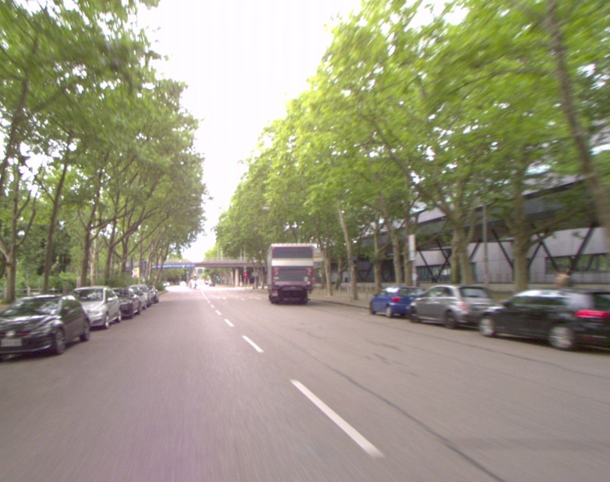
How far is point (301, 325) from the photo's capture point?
56.3 ft

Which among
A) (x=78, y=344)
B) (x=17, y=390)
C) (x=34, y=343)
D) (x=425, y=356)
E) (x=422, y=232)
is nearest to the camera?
(x=17, y=390)

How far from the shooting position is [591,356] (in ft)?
40.3

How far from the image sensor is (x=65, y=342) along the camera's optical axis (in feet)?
34.6

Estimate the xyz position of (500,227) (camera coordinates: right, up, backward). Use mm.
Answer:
(15912, 920, -47435)

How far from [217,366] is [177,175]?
20.2 m

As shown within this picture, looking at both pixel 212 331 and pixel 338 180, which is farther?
pixel 338 180

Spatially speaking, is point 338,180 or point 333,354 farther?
point 338,180

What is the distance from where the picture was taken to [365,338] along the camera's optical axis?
14.0m

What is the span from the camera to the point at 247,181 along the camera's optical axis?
1681 inches

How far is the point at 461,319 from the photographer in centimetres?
1677

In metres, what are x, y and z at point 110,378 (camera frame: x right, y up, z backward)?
(-3.48, -2.43, -7.83)

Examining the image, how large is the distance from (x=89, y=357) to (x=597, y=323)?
11.0 metres

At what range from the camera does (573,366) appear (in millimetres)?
10505

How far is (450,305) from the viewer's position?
1729cm

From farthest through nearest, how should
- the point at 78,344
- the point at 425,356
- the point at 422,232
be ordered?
the point at 422,232 > the point at 78,344 > the point at 425,356

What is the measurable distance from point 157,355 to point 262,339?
3473 millimetres

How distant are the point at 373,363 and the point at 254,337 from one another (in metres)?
4.86

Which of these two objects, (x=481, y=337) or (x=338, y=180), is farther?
(x=338, y=180)

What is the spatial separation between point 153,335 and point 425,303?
9.81 meters

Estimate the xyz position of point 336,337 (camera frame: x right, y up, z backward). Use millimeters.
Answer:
(747, -2745, -14165)

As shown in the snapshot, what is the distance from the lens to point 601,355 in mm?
12705

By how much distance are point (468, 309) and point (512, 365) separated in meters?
6.71
